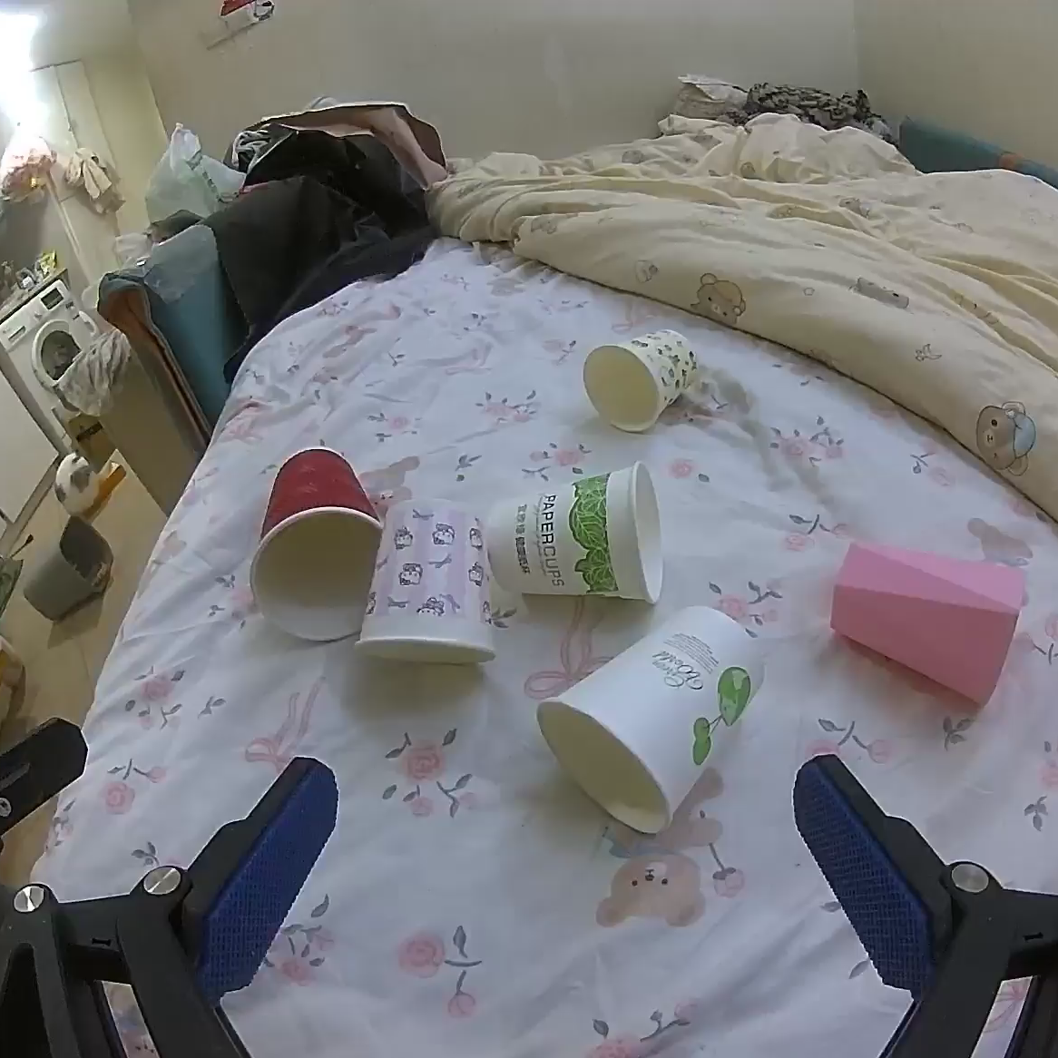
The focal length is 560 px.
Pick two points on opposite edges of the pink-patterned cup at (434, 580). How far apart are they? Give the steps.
True size: about 5.6 cm
Edges: (374, 578), (489, 583)
Apparent size = sqrt((489 - 374)^2 + (583 - 578)^2) = 115 px
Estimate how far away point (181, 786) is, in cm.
25.4
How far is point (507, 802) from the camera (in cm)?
25.0
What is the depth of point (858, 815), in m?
0.09
